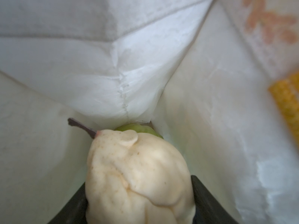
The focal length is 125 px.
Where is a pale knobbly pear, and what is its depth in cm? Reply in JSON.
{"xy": [134, 165], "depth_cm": 6.8}
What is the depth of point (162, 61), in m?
0.074
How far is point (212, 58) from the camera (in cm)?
6.5
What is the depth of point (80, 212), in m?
0.067
